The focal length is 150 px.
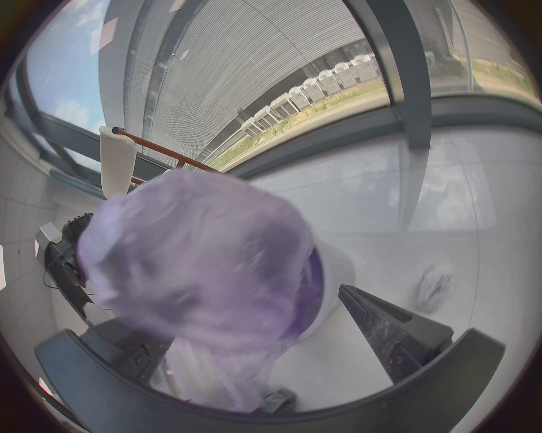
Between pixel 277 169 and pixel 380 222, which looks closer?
pixel 380 222

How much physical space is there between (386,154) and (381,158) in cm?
2.2

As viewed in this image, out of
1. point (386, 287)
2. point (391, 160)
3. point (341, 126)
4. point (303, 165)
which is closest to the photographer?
point (386, 287)

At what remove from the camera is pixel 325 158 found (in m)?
0.514

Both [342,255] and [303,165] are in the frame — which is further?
[303,165]

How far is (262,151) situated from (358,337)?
0.848m

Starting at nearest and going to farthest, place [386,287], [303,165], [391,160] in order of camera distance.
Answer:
[386,287], [391,160], [303,165]

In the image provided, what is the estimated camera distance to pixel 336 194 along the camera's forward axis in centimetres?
44.4

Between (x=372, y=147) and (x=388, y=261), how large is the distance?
354 mm

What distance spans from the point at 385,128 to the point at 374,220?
0.293m

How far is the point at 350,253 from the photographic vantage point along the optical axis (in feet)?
1.190

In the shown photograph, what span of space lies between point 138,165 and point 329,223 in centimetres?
138.3

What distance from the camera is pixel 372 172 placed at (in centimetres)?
37.5

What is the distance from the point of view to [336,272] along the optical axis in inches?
14.62

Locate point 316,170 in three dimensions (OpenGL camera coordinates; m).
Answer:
(0.174, 0.174, -0.528)

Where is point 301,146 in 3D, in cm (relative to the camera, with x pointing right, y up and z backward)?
(12.6, 28.1, -55.0)

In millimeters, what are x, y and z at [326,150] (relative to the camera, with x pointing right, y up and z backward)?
(214, 251, -512)

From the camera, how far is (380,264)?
11.80 inches

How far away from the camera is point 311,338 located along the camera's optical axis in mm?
348

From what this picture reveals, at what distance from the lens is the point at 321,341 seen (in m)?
0.326

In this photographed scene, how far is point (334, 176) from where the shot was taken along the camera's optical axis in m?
0.464

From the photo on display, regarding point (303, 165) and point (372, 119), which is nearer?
point (372, 119)

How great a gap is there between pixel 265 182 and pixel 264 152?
0.169 meters
